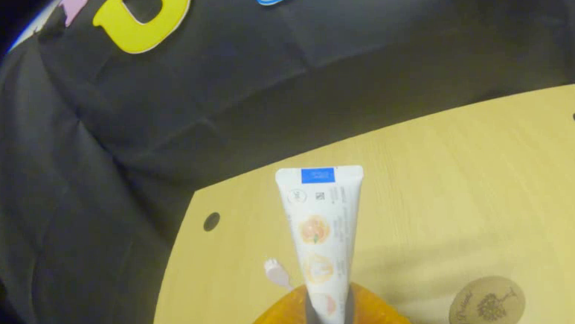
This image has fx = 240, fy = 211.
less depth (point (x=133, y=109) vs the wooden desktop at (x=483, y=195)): wooden desktop at (x=483, y=195)
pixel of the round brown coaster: (x=487, y=307)
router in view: false
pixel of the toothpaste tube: (x=320, y=232)
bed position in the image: not in view
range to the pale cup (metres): pale cup not visible
